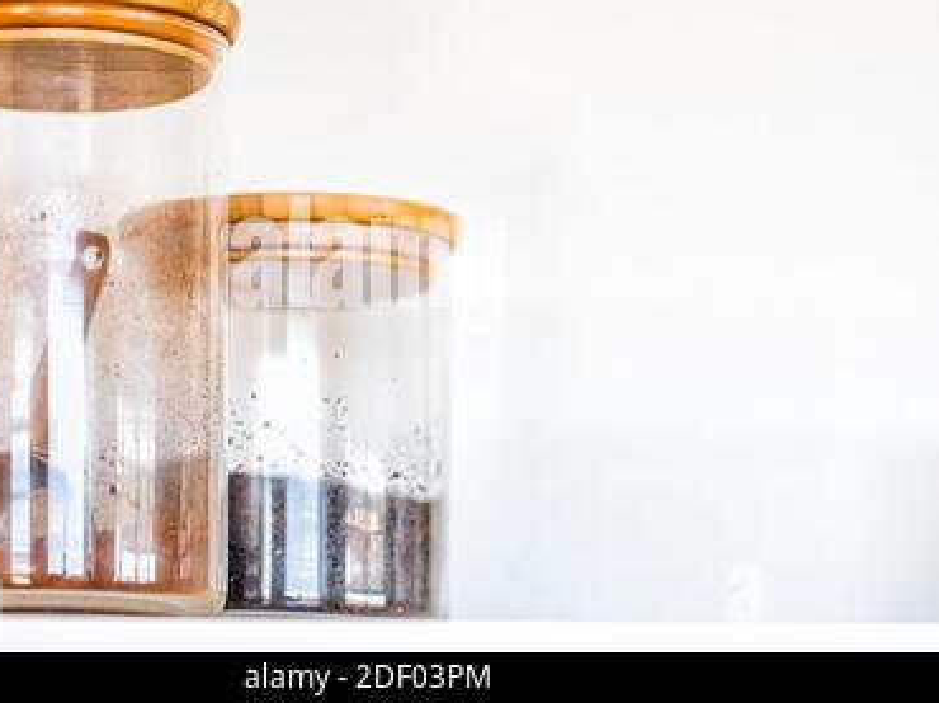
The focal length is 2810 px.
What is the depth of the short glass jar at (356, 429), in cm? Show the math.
Opposite edges: (343, 194), (327, 613)
Physical size ≈ 12.9 cm
Size in pixels = sqrt((343 - 327)^2 + (613 - 194)^2) = 419 px
Depth = focal length * physical size / size in pixels = 2810 * 12.9 / 419 = 86.5 cm
